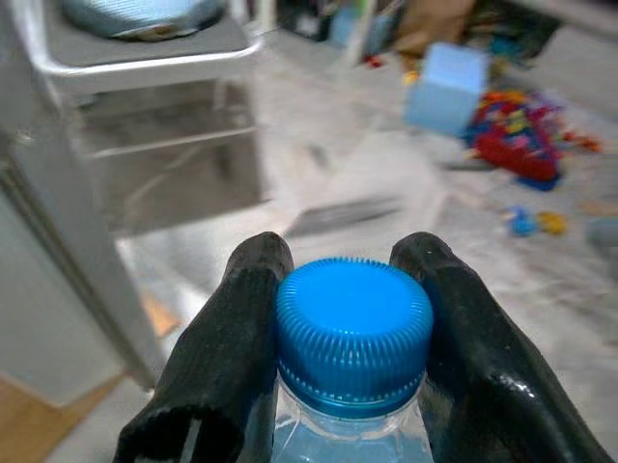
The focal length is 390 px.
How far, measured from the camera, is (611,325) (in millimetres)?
907

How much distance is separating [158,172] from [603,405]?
1.151 metres

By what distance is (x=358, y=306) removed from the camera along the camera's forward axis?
6.8cm

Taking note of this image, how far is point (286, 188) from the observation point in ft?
3.388

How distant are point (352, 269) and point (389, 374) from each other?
2.2 centimetres

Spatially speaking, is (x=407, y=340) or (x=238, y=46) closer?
(x=407, y=340)

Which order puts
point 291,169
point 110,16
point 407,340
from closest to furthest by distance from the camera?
point 407,340 < point 110,16 < point 291,169

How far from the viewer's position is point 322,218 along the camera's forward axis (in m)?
0.991

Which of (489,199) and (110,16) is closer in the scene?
(110,16)

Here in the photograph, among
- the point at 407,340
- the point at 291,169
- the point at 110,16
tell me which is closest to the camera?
the point at 407,340

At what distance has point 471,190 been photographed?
3.651 feet

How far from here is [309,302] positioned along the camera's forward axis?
6.9cm

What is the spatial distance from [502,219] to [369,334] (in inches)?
44.36

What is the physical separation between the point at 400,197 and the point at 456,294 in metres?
1.026

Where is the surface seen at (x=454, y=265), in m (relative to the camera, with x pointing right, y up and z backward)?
(0.029, -0.007, -0.076)

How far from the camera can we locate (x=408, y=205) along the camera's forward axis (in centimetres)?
104.8

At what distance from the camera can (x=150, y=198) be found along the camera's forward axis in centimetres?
96.4

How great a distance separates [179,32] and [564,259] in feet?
3.426

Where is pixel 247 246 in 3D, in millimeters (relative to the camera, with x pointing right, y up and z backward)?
(-13, -4, -85)

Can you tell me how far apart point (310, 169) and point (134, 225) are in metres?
0.474

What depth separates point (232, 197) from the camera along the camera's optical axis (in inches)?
39.12

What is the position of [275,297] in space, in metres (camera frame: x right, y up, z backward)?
(-0.006, -0.012, -0.071)

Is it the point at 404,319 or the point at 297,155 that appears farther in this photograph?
the point at 297,155
